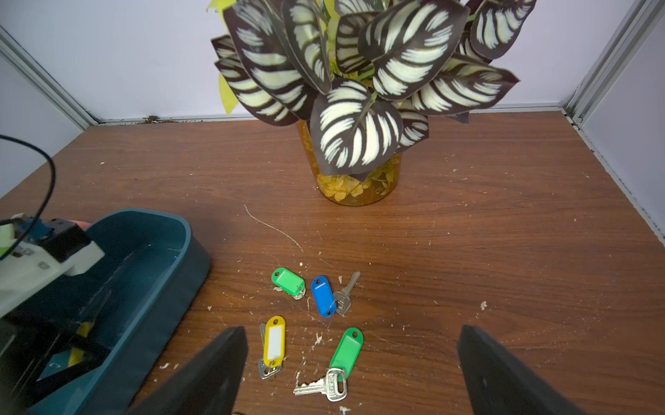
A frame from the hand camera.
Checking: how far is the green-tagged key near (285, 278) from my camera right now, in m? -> 0.305 m
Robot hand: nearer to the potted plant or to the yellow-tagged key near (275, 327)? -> the potted plant
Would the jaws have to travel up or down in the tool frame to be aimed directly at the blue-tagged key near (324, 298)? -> down
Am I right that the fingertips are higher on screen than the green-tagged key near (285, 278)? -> no
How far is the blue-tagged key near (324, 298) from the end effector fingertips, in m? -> 0.197 m
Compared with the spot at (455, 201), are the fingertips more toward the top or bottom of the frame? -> bottom
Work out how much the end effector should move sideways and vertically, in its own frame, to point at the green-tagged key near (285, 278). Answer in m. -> 0.079 m to the left and 0.125 m down
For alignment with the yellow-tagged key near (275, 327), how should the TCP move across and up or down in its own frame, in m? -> 0.081 m to the left and 0.149 m down
